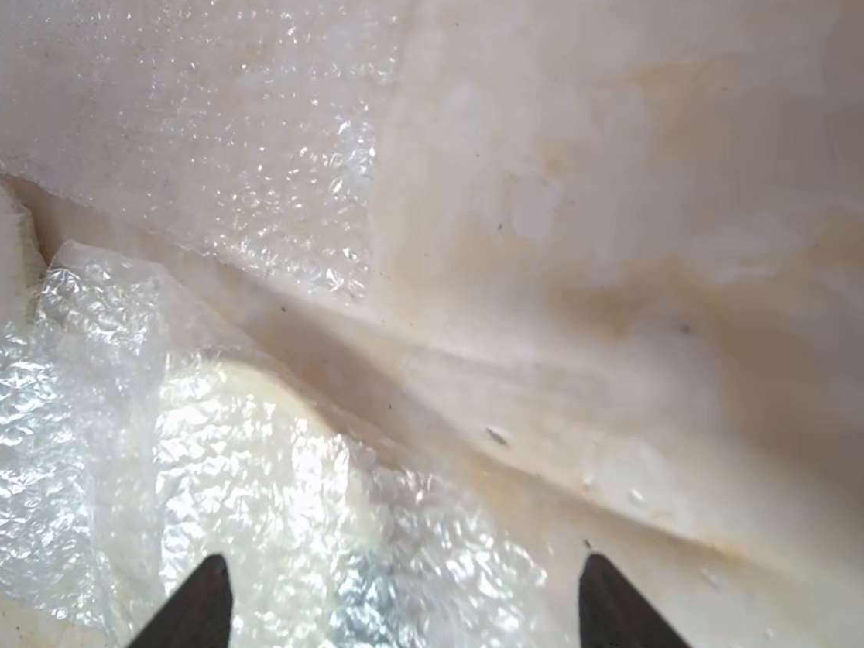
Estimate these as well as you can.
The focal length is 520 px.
* **L/R of the wrapped plate at pixel (294, 482) w.r.t. gripper:** left
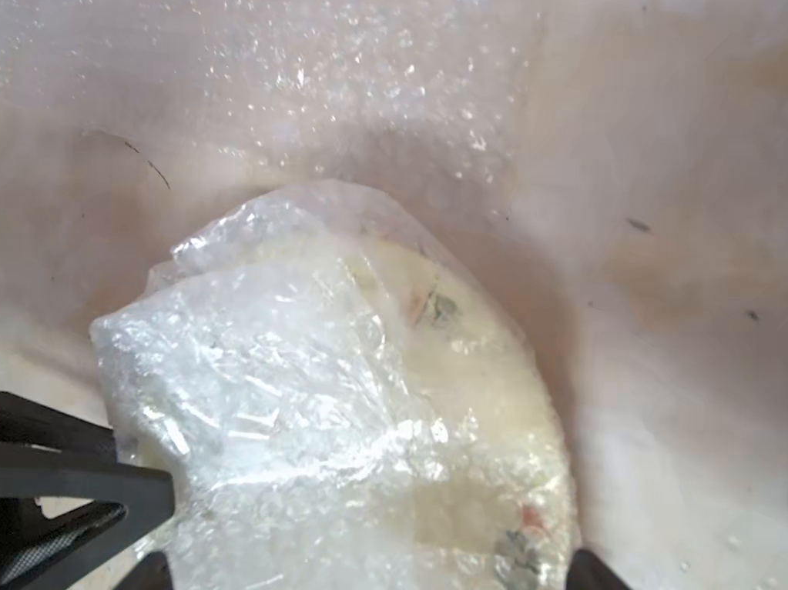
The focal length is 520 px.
* **L/R of the wrapped cream plate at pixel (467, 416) w.r.t. gripper:** right
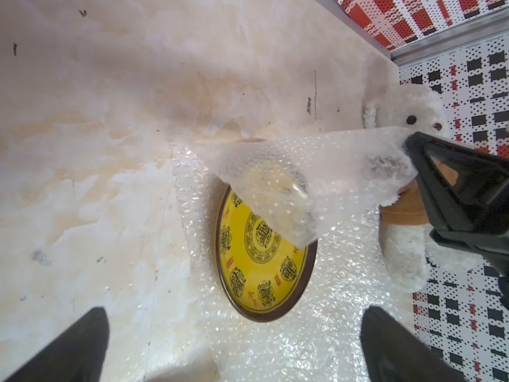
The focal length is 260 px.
* **L/R of the yellow black-rimmed round plate at pixel (260, 267) w.r.t. gripper:** right
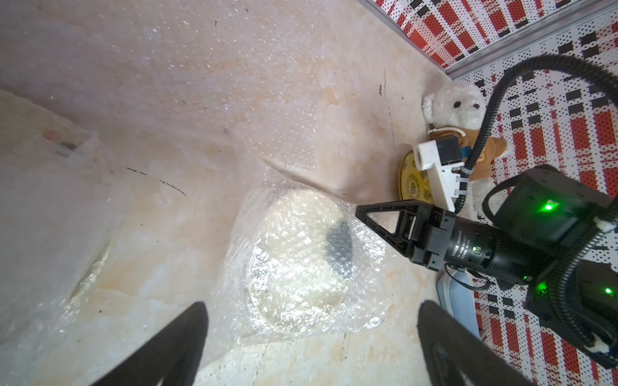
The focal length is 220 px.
* **L/R of the cream plate at pixel (294, 253) w.r.t. gripper:** left
